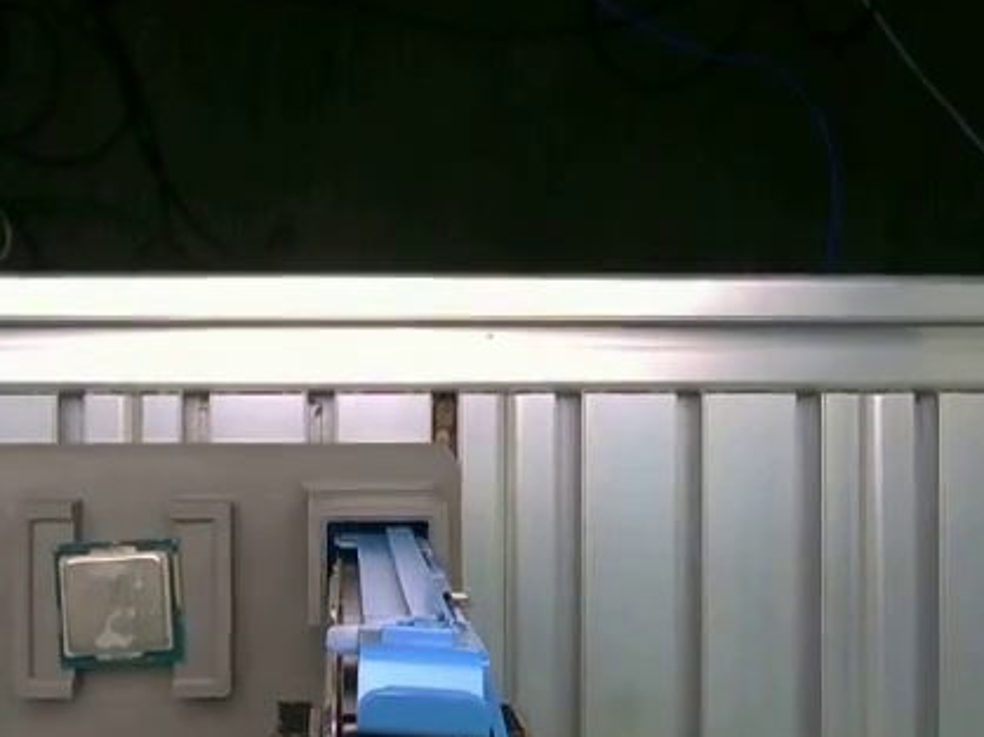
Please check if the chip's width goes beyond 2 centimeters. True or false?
True
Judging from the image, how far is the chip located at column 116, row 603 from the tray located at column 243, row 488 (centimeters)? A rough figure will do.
I get 5 centimeters.
